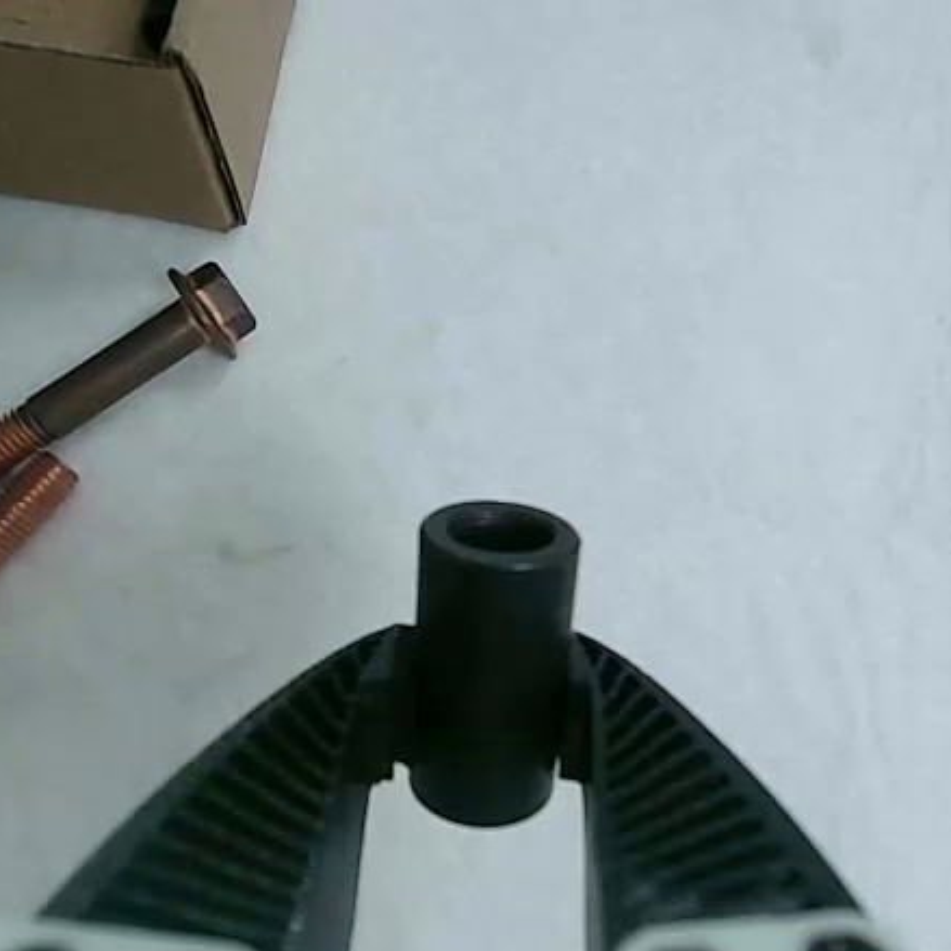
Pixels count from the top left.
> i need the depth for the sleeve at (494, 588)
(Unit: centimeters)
About 11.6 cm.
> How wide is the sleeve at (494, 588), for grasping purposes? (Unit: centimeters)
About 1.9 cm.
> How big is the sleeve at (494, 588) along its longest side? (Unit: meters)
About 0.043 m.
